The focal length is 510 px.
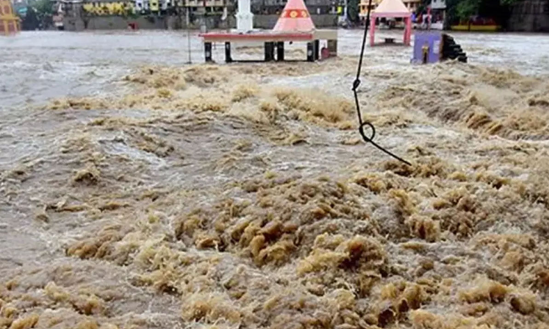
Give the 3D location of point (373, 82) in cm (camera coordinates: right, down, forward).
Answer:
(262, -216, 1356)

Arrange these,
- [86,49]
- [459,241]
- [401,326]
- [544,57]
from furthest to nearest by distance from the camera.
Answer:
[86,49]
[544,57]
[459,241]
[401,326]

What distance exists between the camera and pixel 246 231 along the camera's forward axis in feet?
15.6

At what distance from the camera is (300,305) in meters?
3.61

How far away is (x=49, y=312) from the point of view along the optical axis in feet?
11.4

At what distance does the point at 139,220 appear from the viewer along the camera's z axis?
17.0 ft

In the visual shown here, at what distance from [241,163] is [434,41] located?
12.6 m

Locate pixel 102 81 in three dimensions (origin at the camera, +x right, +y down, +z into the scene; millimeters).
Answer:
(-5144, -2494, 15379)

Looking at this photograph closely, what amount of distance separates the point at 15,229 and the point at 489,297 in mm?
4361

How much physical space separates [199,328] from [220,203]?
2187mm

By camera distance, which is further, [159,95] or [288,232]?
[159,95]

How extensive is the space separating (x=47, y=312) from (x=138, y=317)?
61 centimetres

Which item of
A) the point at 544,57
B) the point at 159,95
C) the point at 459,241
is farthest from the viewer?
the point at 544,57

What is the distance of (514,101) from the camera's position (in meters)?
10.5

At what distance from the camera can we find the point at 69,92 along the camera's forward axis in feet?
43.5

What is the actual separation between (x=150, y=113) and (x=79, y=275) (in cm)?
627

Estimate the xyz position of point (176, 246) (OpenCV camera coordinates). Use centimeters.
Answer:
(-89, 75, 461)

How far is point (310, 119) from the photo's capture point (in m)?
9.60

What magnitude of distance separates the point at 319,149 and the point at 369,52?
53.2 ft

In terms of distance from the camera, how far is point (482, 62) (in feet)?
59.4

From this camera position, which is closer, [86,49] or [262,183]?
[262,183]

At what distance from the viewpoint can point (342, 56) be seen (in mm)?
21869
